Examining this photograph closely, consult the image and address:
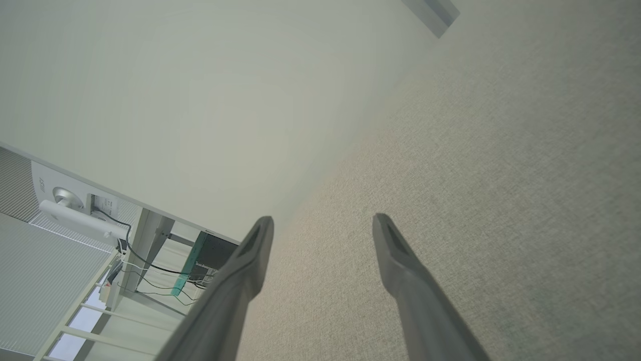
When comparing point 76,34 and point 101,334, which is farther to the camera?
point 101,334

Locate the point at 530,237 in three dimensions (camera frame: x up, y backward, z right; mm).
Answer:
(-20, -134, 117)

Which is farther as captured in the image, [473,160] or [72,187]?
[72,187]

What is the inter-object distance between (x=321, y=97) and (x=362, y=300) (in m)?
0.569

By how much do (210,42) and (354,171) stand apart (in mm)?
508

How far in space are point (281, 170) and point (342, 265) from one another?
0.572m

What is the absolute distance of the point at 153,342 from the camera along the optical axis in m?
2.092

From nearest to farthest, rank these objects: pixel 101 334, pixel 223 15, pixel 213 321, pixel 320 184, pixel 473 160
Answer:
pixel 213 321
pixel 473 160
pixel 320 184
pixel 223 15
pixel 101 334

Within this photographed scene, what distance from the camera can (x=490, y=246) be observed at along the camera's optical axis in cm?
15.0

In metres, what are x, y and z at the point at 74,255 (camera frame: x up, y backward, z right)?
(-0.503, -2.217, -2.286)

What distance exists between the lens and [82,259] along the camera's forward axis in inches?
87.86

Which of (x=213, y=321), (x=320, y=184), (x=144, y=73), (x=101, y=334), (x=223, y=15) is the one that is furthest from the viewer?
(x=101, y=334)

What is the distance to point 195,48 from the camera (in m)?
0.584

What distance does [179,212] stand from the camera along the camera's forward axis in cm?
90.2

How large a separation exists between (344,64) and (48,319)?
2807 millimetres

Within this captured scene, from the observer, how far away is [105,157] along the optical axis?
758mm

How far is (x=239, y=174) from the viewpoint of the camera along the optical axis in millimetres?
801

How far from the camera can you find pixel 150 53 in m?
0.587

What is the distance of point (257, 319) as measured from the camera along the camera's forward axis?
0.406 metres

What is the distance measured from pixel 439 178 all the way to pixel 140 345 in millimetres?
2734

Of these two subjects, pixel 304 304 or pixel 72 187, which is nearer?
pixel 304 304

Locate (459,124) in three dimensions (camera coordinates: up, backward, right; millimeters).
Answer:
(68, -216, 123)

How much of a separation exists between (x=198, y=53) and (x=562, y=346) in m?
0.761
